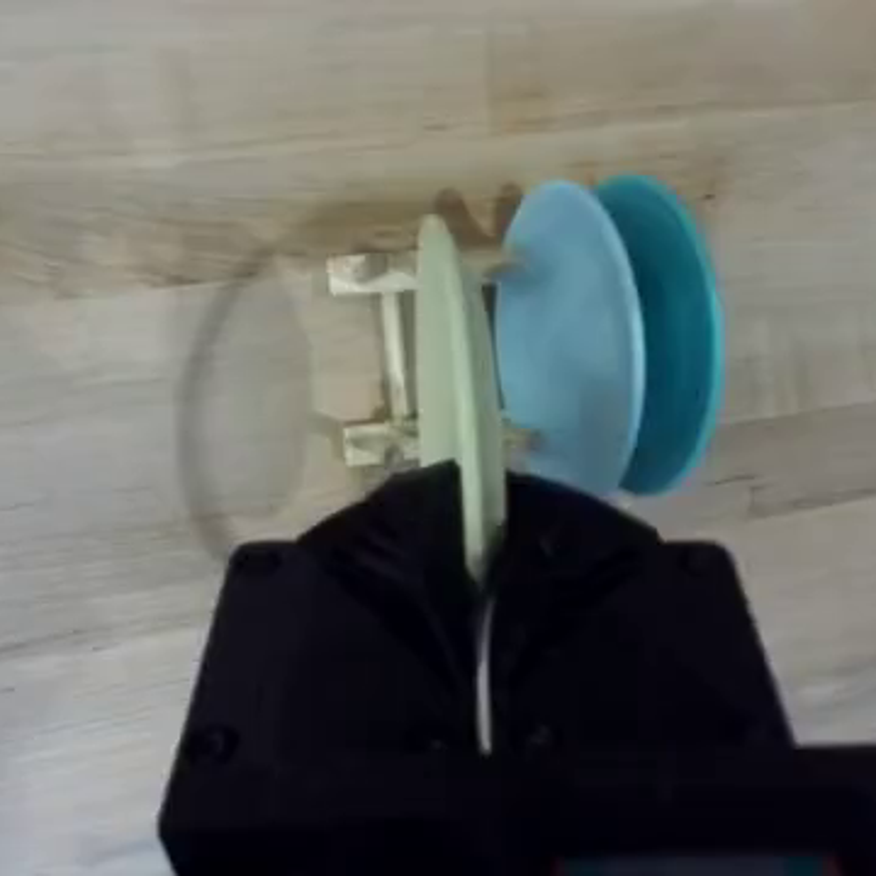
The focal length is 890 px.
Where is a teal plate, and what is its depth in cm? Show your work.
Pixel: (680, 302)
Edge pixels: (651, 178), (678, 479)
Apparent size = sqrt((678 - 651)^2 + (479 - 178)^2) = 302 px
Actual size: about 9.8 cm
Distance from the camera = focal length * actual size / apparent size = 890 * 9.8 / 302 = 28.9 cm
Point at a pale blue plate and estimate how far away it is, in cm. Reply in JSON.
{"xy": [565, 329], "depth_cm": 31.9}
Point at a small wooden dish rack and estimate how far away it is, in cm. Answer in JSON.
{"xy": [373, 276], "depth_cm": 35.1}
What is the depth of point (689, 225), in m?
0.276
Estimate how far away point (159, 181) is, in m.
0.348
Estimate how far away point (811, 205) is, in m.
0.402
